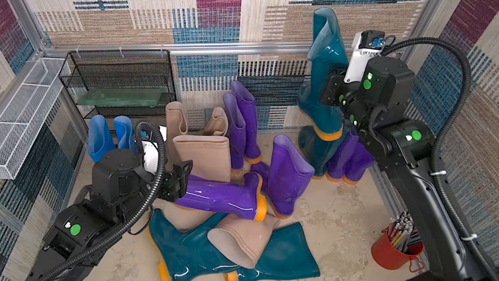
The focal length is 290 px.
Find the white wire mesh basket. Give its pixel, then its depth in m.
(2, 151), 0.723 m
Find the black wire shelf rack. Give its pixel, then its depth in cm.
(138, 85), 109.5 cm
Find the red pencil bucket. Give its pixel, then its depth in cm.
(382, 248), 91.6 cm
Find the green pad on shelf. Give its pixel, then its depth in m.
(99, 96), 1.000 m
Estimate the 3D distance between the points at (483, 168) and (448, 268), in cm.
47.2
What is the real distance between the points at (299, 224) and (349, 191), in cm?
26.1
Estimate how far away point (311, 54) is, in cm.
61.3
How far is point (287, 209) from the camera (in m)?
0.95
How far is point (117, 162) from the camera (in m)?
0.43
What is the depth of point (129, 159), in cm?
44.4
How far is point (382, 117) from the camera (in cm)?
45.7
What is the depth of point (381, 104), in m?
0.46
